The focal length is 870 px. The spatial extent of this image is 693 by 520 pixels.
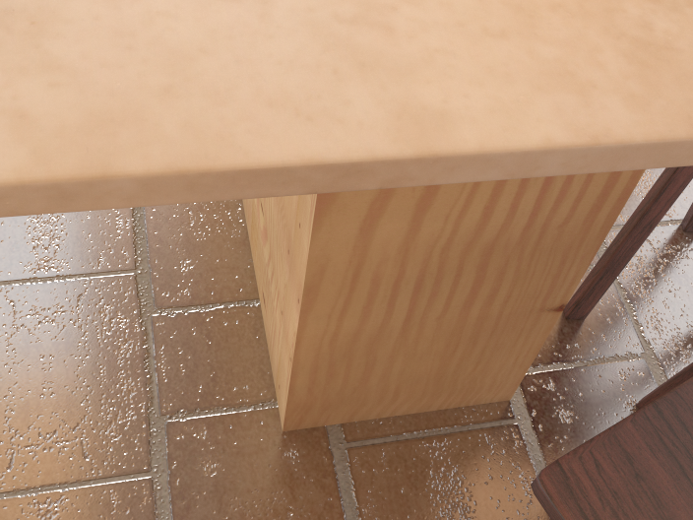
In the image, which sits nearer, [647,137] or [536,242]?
[647,137]

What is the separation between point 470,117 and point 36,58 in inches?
14.3

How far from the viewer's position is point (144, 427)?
1881mm

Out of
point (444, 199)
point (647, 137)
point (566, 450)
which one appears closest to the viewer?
point (647, 137)

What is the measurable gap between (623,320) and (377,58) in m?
1.62

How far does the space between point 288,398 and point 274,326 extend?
0.58 ft

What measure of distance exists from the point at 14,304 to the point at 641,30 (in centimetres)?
161

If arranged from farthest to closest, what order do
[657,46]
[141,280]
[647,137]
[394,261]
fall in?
[141,280]
[394,261]
[657,46]
[647,137]

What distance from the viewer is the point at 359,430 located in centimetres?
194

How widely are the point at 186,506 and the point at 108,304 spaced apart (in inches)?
20.7

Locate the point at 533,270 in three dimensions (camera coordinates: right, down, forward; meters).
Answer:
(0.34, 0.02, 1.57)

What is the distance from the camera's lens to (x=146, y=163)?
67 cm

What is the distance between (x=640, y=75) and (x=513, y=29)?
0.41 ft

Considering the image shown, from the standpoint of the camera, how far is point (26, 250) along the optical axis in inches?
83.1

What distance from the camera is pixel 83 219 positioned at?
2187mm

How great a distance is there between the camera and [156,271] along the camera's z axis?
2121 millimetres

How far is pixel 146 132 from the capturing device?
2.26 ft

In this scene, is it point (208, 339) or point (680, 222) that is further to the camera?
point (680, 222)

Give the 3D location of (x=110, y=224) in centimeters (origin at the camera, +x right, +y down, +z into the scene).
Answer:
(-59, -9, 219)

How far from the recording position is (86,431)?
1860 millimetres

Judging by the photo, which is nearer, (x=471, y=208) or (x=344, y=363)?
(x=471, y=208)

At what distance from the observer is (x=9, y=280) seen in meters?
2.06

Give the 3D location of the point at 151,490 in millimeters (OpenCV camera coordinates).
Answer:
(-400, 473, 1801)
